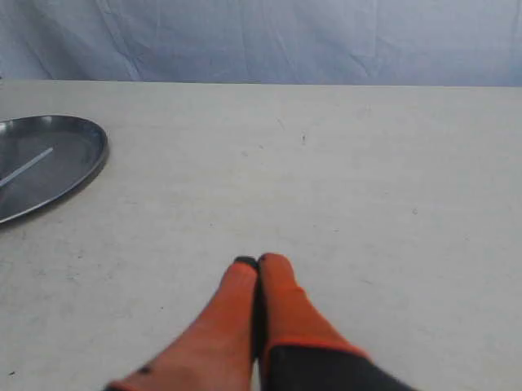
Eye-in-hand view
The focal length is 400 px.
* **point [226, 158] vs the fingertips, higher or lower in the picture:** higher
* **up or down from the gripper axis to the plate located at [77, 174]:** down
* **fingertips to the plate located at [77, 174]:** 430 mm
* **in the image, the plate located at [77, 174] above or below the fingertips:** above
